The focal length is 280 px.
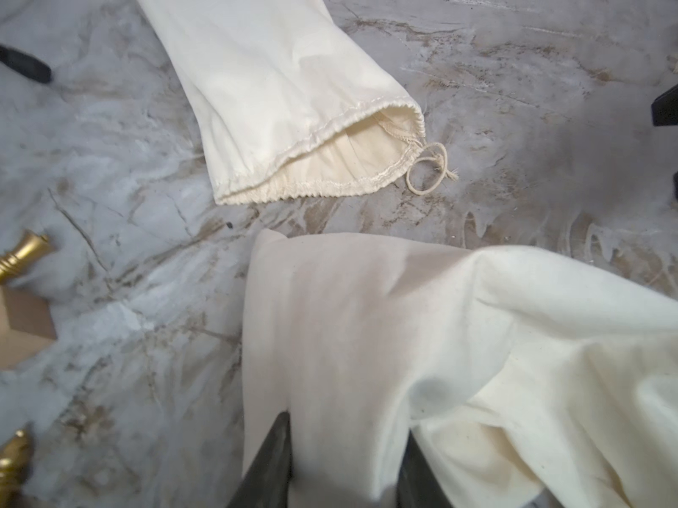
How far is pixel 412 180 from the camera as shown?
23.1cm

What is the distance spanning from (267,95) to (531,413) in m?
0.234

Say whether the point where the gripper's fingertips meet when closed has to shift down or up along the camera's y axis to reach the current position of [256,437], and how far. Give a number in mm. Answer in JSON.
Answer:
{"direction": "down", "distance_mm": 32}

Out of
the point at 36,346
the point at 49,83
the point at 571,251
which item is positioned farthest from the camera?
the point at 49,83

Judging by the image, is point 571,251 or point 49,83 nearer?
point 571,251

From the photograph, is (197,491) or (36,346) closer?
(197,491)

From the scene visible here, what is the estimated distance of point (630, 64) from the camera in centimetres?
30.1

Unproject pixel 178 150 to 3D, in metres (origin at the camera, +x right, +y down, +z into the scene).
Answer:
(-0.131, -0.079, 0.235)

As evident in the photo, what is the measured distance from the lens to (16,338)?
0.155 m

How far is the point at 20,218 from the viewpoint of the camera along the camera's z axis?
206 millimetres

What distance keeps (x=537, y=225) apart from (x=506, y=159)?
0.061 m

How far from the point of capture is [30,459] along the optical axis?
148 millimetres

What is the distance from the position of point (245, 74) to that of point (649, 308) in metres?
0.242

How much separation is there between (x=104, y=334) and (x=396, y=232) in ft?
0.659

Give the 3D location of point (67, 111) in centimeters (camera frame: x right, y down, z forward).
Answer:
(-23.2, -11.3, 24.7)

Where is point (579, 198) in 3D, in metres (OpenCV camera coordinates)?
(0.193, -0.042, 0.230)

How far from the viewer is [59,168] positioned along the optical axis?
224mm

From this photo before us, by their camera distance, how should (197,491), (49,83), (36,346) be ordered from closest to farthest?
(197,491) → (36,346) → (49,83)

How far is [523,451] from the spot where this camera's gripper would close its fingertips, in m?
0.113

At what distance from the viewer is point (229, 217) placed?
0.211 meters

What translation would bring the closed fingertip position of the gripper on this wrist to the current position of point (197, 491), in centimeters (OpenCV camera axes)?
(-7.5, 6.3, 5.1)

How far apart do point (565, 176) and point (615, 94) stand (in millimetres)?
125

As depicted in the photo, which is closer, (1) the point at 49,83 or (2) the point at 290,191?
(2) the point at 290,191

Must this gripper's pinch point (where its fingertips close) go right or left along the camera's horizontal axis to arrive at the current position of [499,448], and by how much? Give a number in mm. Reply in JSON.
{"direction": "right", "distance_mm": 85}

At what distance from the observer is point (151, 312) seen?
0.182 m

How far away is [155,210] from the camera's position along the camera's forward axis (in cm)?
21.2

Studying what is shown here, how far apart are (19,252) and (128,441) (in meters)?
0.135
